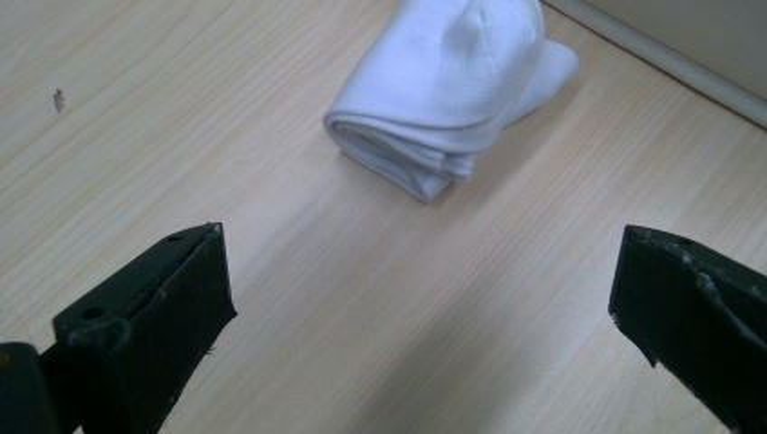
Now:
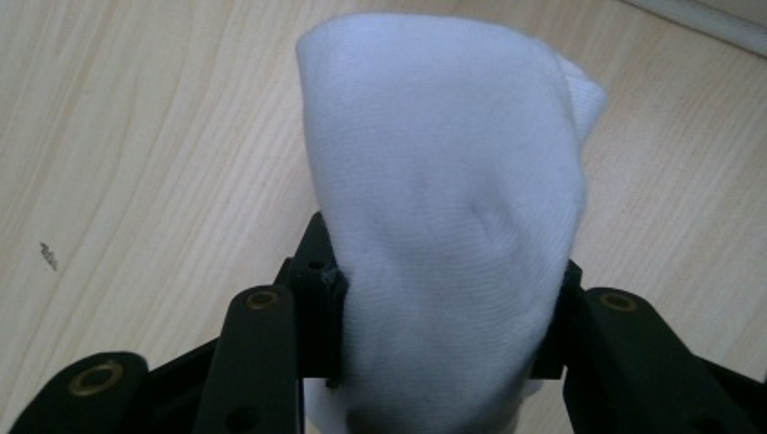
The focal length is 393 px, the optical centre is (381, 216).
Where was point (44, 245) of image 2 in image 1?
[59, 91]
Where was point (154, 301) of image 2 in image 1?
[139, 153]
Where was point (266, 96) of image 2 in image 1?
[301, 24]
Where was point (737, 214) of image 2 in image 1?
[643, 175]
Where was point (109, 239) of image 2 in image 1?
[122, 97]
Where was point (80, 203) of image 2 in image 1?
[110, 66]
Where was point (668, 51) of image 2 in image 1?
[603, 57]
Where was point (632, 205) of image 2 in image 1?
[566, 153]
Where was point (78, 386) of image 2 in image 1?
on the gripper
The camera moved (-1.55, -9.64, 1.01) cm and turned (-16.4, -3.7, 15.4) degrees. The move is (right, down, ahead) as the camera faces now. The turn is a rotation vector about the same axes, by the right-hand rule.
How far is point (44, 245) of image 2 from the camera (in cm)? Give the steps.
Match in image 1: (59, 91)
Lens distortion: small
Without the rotation = (59, 91) rotated by (16.4, 3.7, -15.4) degrees = (31, 62)
Parallax in y = 62 − 245 = -183 px
Pixels from centre = 62 − 216 = -154 px
Depth = (focal length × move down − pixels from centre × move ahead) ÷ parallax = (393 × (-9.64) − (-154) × 1.01) ÷ (-183) = (-3788.52 − (-155.54)) ÷ (-183) = -3632.98 ÷ (-183) = 19.9 cm
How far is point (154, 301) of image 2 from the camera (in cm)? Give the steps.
Match in image 1: (139, 153)
Lens distortion: small
Without the rotation = (139, 153) rotated by (16.4, 3.7, -15.4) degrees = (135, 103)
Parallax in y = 103 − 301 = -198 px
Pixels from centre = 103 − 216 = -113 px
Depth = (focal length × move down − pixels from centre × move ahead) ÷ parallax = (393 × (-9.64) − (-113) × 1.01) ÷ (-198) = (-3788.52 − (-114.13)) ÷ (-198) = -3674.39 ÷ (-198) = 18.6 cm
